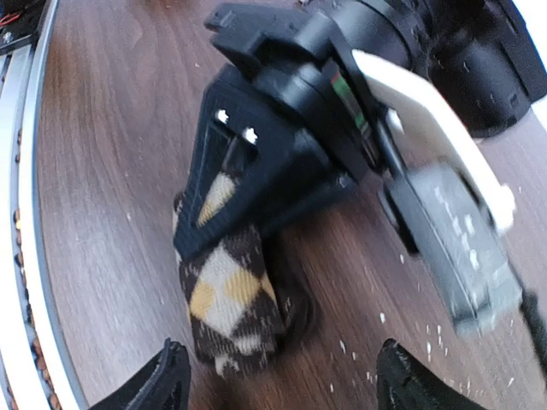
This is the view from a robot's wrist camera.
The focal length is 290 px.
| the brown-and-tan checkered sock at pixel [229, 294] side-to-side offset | 0.8 in left |
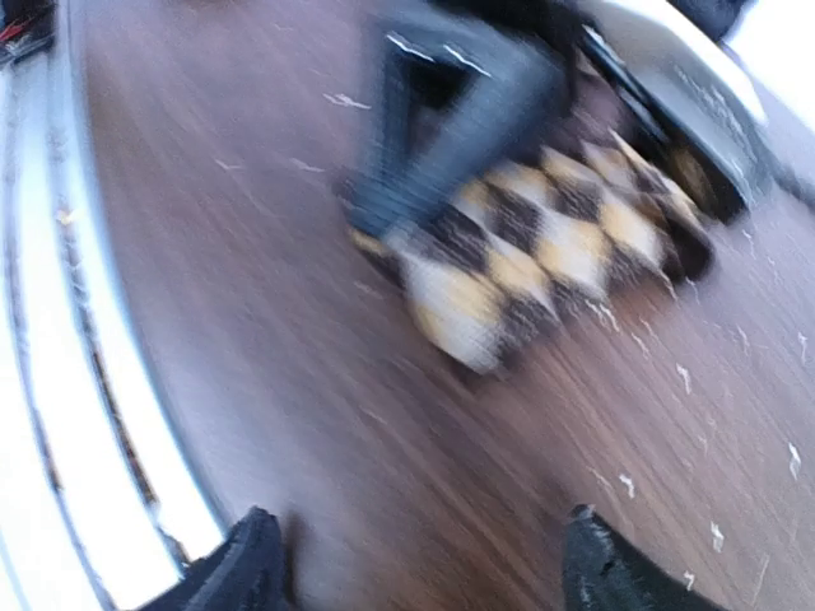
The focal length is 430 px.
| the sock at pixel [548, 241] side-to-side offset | 1.9 in right |
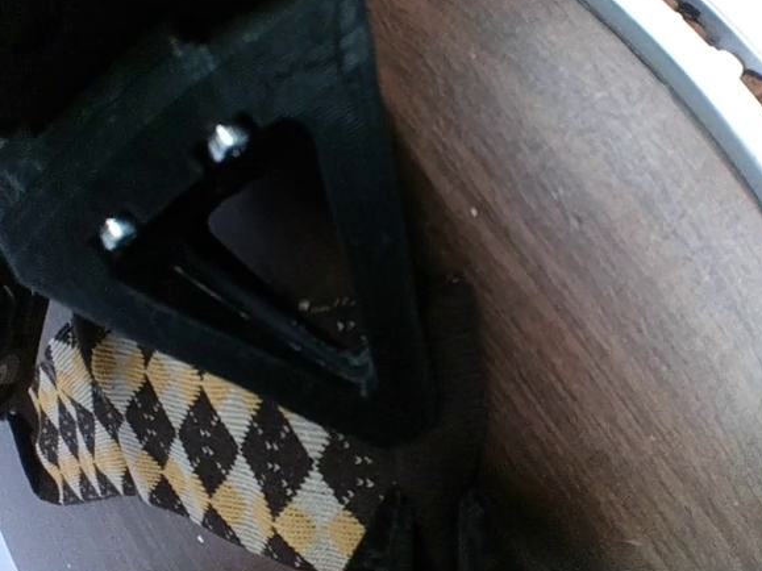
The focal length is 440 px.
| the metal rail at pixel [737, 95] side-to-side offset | 2.5 in right |
